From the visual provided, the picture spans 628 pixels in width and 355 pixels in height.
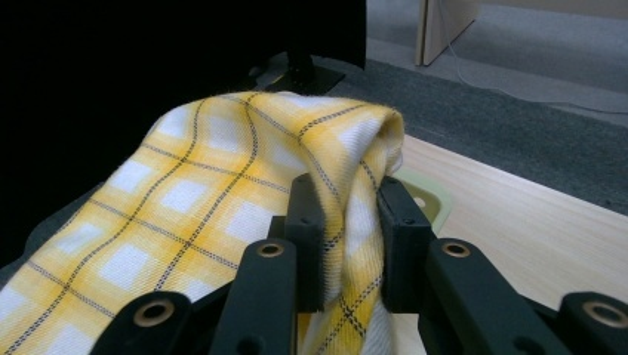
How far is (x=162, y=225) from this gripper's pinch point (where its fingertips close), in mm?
63

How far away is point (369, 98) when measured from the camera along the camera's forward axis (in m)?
1.47

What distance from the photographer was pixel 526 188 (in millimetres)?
298

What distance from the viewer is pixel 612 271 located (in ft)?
0.79

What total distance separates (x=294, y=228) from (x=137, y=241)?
7.0 centimetres

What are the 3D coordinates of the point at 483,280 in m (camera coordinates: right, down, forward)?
(0.031, 0.019, 0.059)

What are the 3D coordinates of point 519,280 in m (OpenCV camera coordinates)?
(0.160, 0.080, 0.248)

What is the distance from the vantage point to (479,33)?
167.1 cm

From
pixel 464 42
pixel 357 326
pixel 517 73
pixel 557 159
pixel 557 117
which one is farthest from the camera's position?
pixel 464 42

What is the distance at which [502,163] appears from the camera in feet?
3.70

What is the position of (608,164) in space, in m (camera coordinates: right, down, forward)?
(0.978, -0.041, 1.061)

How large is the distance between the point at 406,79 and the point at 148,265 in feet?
5.17

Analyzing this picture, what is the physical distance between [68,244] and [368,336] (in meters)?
0.11

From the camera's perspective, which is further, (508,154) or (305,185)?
(508,154)

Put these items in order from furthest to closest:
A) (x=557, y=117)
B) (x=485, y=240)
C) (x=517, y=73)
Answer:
(x=517, y=73) > (x=557, y=117) > (x=485, y=240)

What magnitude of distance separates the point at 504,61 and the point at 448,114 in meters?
0.47

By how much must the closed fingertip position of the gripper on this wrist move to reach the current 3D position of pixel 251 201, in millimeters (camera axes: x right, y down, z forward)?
(-31, 2, 3)

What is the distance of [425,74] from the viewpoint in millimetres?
1516

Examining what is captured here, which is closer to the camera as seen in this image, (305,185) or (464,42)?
(305,185)

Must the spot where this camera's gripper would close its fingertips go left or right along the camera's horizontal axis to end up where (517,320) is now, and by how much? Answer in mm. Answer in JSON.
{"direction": "right", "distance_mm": 23}

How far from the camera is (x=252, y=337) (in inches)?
1.83

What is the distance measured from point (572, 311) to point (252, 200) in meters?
0.09

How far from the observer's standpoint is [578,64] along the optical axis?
1.41m

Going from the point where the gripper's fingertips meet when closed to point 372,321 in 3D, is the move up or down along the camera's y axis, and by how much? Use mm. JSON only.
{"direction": "down", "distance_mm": 27}

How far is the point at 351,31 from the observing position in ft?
4.32

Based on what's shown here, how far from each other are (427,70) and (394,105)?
1.004 ft

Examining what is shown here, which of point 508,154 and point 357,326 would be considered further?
point 508,154
